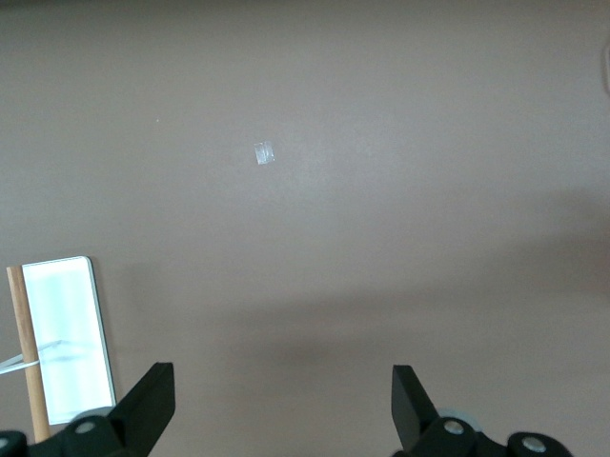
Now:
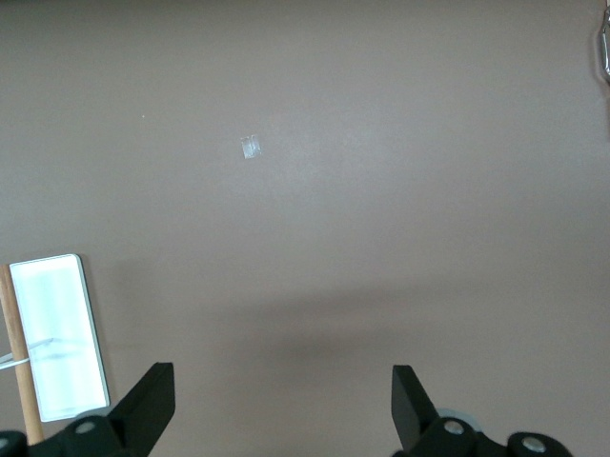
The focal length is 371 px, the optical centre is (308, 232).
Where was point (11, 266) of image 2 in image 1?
[24, 267]
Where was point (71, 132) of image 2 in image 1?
[85, 135]
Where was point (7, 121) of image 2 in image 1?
[22, 123]
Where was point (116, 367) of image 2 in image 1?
[124, 371]
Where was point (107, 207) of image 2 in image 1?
[119, 210]
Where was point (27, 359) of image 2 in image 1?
[37, 361]
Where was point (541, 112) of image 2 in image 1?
[554, 124]
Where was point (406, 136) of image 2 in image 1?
[419, 145]
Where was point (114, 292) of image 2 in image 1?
[124, 295]
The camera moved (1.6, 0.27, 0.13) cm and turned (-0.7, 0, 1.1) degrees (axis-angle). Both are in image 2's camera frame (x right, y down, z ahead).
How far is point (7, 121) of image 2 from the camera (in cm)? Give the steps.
In image 1: (22, 123)
Lens distortion: small
With the camera's turn undone = (22, 123) rotated by (0.7, 0, -1.1) degrees = (19, 124)
Disparity in x = 19 - 7 = 12 px
Pixels from centre = 19 - 308 = -289 px
Depth = (focal length × move right - pixels from centre × move ahead) / disparity = (371 × 1.6 - (-289) × 0.13) / 12 = (593.6 - (-37.57)) / 12 = 631.17 / 12 = 52.6 cm
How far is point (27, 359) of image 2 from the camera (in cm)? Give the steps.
In image 1: (37, 361)
Lens distortion: small
With the camera's turn undone = (37, 361) rotated by (0.7, 0, -1.1) degrees = (41, 361)
Disparity in x = 41 - 27 = 14 px
Pixels from centre = 41 - 308 = -267 px
Depth = (focal length × move right - pixels from centre × move ahead) / disparity = (371 × 1.6 - (-267) × 0.13) / 14 = (593.6 - (-34.71)) / 14 = 628.31 / 14 = 44.9 cm
